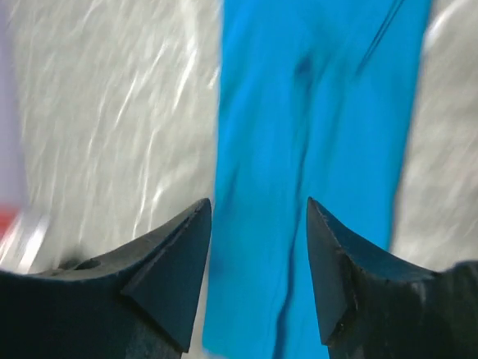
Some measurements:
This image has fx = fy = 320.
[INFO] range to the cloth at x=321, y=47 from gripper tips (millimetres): 215
